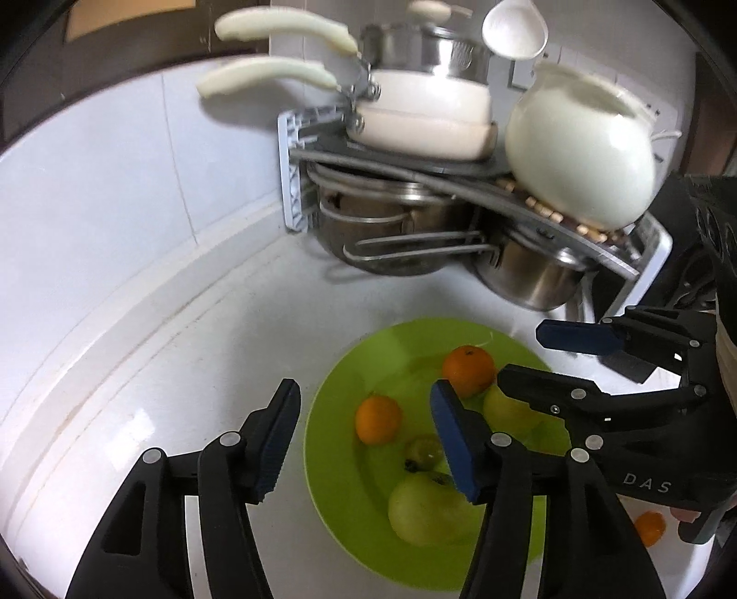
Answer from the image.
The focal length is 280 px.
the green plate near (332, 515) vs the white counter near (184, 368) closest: the green plate
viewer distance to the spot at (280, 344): 248 mm
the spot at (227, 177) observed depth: 262 mm
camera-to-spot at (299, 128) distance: 265 mm
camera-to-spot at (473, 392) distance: 198 mm
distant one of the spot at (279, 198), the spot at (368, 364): the spot at (279, 198)
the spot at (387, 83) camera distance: 198 mm
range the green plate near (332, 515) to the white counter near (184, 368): 182 mm
